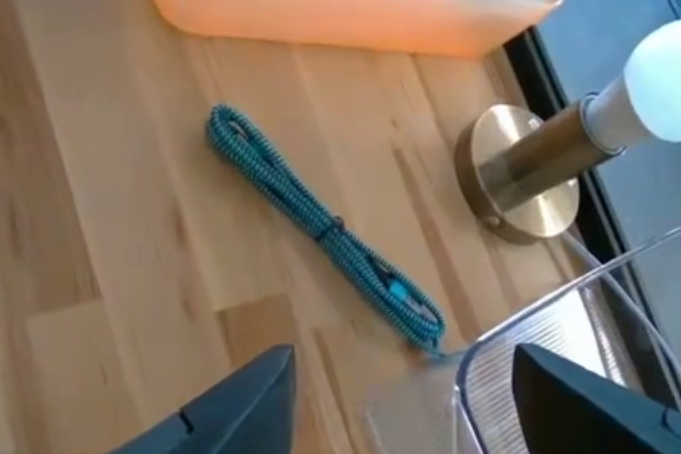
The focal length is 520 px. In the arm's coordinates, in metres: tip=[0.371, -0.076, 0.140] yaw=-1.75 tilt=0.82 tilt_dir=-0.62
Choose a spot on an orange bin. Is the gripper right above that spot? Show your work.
Orange bin: pixel (452, 20)
Spot straight below the gripper: (249, 422)
Offset right in the picture ≈ 0.097 m
Offset up in the picture ≈ 0.245 m
Picture right, in the arm's axes = (cos(yaw), sin(yaw)) = (cos(-1.75), sin(-1.75)) = (-0.178, -0.984)
Picture up, in the arm's axes = (-sin(yaw), cos(yaw)) = (0.984, -0.178)
Move = offset right · picture right + offset up · picture up = 0.097 · (-0.178, -0.984) + 0.245 · (0.984, -0.178) = (0.224, -0.139) m
Goal = tip + move = (0.371, -0.076) + (0.224, -0.139) = (0.595, -0.215) m
Distance to move = √(0.224² + (-0.139)²) = 0.264 m
Lined up (within 0.02 m)? 0.264 ≥ 0.02, so no
